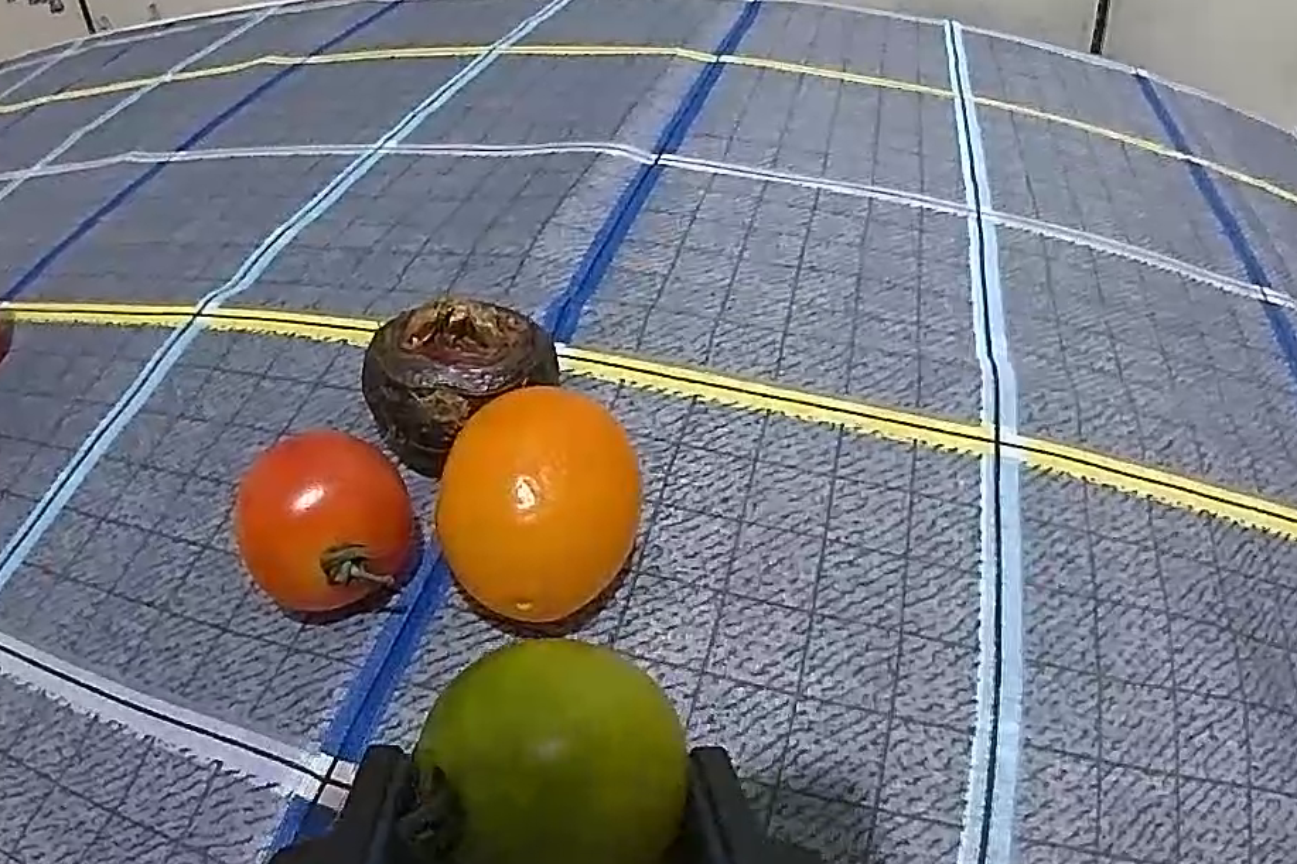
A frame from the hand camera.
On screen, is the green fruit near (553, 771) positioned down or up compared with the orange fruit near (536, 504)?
Down.
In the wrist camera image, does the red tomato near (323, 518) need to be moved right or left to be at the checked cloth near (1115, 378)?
Right.
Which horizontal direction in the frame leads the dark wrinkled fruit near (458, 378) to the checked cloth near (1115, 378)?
Right.
